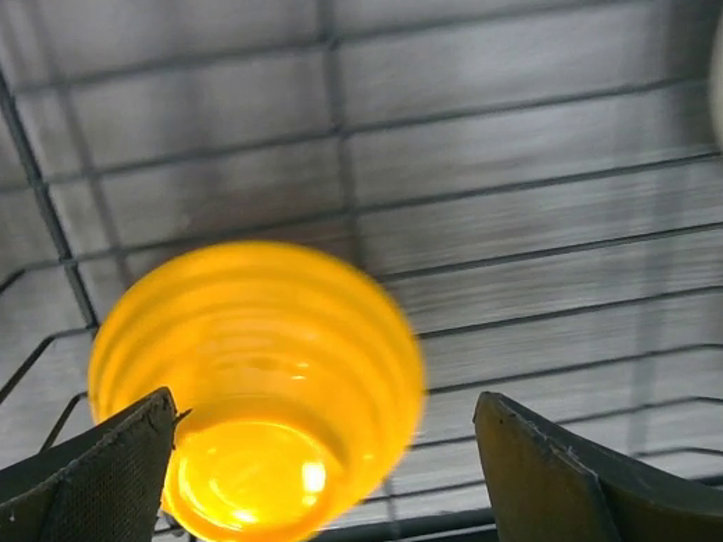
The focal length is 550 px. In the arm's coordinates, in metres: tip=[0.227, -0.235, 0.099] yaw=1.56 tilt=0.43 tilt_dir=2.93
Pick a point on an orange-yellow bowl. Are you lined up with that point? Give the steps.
Orange-yellow bowl: pixel (290, 358)
Going straight down, the gripper lands at: (325, 376)
Error right in the image ≈ -0.010 m
Error up in the image ≈ 0.006 m
Image right, in the arm's axes = (cos(yaw), sin(yaw)) = (cos(1.56), sin(1.56)) = (0.011, 1.000)
Image up, in the arm's axes = (-sin(yaw), cos(yaw)) = (-1.000, 0.011)
Move = error right · image right + error up · image up = -0.010 · (0.011, 1.000) + 0.006 · (-1.000, 0.011) = (-0.006, -0.010) m
New position = tip + move = (0.227, -0.235) + (-0.006, -0.010) = (0.221, -0.245) m
Distance to move = √((-0.006)² + (-0.010)²) = 0.012 m
Lined up (within 0.02 m)? 0.012 < 0.02, so yes
